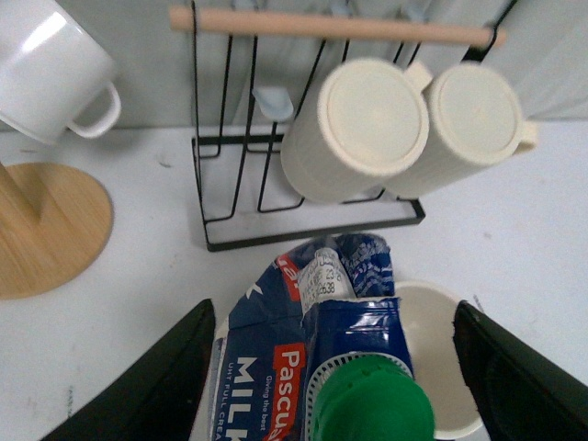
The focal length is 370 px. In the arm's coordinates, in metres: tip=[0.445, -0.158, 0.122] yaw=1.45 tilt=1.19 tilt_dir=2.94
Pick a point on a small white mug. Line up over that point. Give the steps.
Small white mug: pixel (51, 68)
Spot straight below the gripper: (326, 303)
Gap right in the picture ≈ -0.136 m
Gap up in the picture ≈ 0.144 m
Picture right, in the arm's axes = (cos(yaw), sin(yaw)) = (cos(1.45), sin(1.45)) = (0.121, 0.993)
Picture up, in the arm's axes = (-sin(yaw), cos(yaw)) = (-0.993, 0.121)
Move = gap right × picture right + gap up × picture up = -0.136 × (0.121, 0.993) + 0.144 × (-0.993, 0.121) = (-0.159, -0.118) m
Goal = tip + move = (0.445, -0.158) + (-0.159, -0.118) = (0.286, -0.276) m
Length of the move = √((-0.159)² + (-0.118)²) = 0.198 m
Lined up to begin with (within 0.02 m)? 0.198 ≥ 0.02, so no
